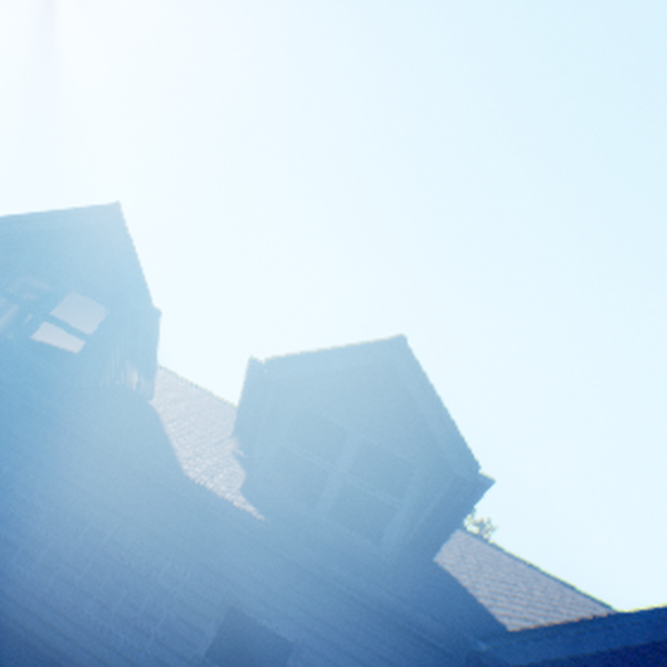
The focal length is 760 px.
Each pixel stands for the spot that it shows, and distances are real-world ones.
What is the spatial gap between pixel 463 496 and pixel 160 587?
13.8ft

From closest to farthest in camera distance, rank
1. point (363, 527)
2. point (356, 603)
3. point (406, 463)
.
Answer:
point (356, 603)
point (406, 463)
point (363, 527)

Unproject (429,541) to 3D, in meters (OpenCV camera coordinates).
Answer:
(1.26, 2.99, 12.22)

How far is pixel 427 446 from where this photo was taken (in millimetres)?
11538

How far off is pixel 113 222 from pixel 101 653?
6384 mm

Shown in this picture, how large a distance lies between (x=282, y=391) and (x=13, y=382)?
3.97 metres

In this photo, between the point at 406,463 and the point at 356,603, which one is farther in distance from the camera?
the point at 406,463

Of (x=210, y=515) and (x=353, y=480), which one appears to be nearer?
(x=210, y=515)

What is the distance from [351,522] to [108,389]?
6625 mm

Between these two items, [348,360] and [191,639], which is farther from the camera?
[348,360]

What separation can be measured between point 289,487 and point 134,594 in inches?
306

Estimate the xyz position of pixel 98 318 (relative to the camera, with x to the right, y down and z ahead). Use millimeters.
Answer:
(-4463, -270, 13906)

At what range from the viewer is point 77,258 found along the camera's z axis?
39.5ft

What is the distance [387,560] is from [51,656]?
4245 millimetres

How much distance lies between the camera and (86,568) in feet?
29.9

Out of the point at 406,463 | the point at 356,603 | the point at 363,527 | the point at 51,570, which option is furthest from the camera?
the point at 363,527

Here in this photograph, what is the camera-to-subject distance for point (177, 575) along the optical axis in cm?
937

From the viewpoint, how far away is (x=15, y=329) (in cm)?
1284

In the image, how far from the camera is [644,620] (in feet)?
33.0

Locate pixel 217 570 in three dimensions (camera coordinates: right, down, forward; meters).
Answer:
(-1.48, 2.83, 9.53)

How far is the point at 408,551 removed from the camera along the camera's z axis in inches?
479

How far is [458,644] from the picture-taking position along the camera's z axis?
9389 millimetres

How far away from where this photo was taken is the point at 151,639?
29.1 ft
